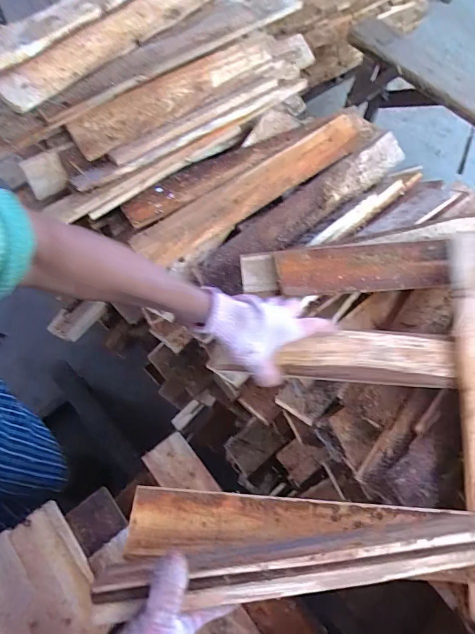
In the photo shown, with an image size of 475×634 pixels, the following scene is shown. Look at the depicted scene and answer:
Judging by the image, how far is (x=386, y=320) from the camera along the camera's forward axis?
0.637 meters

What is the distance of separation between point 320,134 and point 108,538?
0.799 m

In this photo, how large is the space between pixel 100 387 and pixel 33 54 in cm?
87.3

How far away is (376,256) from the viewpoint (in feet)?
2.013

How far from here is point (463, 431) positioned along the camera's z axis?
509mm

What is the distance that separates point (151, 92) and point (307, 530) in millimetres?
770

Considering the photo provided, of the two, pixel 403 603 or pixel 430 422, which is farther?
pixel 403 603

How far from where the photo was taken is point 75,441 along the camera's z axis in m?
1.129

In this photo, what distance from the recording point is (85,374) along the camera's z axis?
4.159ft

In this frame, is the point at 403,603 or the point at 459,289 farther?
the point at 403,603

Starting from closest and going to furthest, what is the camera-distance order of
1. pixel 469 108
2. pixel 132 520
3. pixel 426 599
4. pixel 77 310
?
pixel 132 520, pixel 426 599, pixel 77 310, pixel 469 108

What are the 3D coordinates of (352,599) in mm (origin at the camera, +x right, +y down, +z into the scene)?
(195, 482, 685)

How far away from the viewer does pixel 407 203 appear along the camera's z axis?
2.464 ft

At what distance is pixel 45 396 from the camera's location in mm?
1216

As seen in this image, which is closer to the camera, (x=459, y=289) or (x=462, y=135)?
(x=459, y=289)

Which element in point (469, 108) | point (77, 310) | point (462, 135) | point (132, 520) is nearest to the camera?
point (132, 520)

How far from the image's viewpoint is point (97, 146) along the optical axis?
0.742 metres

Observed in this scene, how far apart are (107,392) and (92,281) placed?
0.898 metres

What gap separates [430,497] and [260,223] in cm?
50.6

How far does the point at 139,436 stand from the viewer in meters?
1.148

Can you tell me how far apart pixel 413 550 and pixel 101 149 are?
771 mm

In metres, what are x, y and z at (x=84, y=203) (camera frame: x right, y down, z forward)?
(-0.268, -0.197, 0.701)

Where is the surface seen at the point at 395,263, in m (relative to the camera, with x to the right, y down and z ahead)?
(0.242, -0.082, 0.614)
